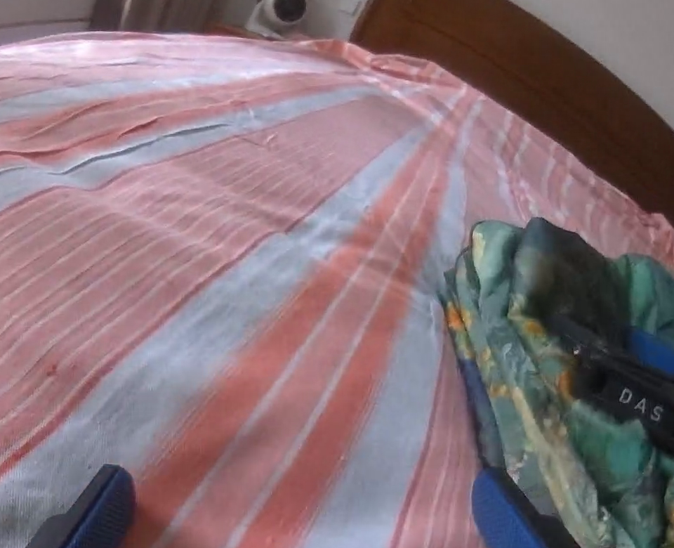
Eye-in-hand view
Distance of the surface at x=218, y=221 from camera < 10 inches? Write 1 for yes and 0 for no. 1
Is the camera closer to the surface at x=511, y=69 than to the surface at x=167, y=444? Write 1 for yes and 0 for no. 0
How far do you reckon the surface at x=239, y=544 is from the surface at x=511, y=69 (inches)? 70.4
